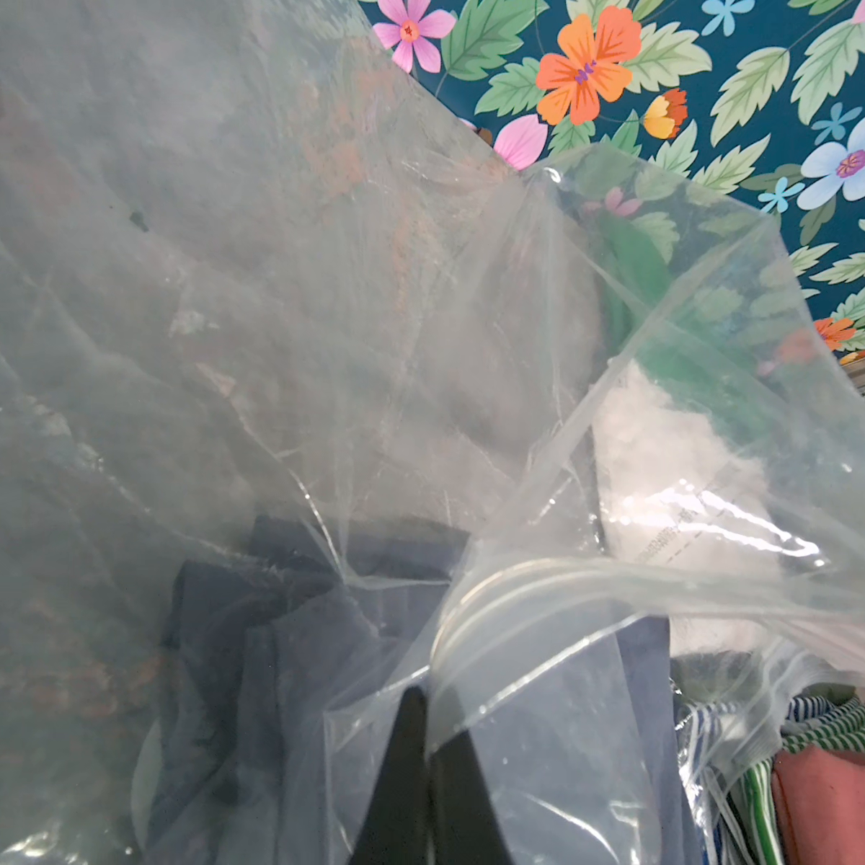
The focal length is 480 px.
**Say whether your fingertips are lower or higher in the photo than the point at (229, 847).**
higher

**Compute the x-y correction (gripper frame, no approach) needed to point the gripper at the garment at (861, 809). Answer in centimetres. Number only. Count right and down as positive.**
[+21.6, +18.4]

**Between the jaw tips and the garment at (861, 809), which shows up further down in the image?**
the garment at (861, 809)

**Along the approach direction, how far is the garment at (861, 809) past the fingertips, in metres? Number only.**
0.077

